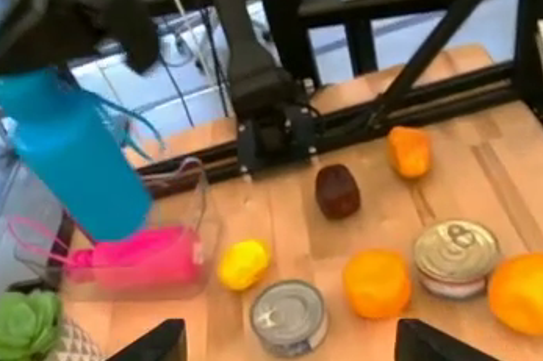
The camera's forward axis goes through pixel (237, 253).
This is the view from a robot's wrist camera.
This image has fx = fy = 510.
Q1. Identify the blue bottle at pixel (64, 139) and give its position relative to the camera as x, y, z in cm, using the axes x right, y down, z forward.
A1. (-13.3, -8.6, 38.7)

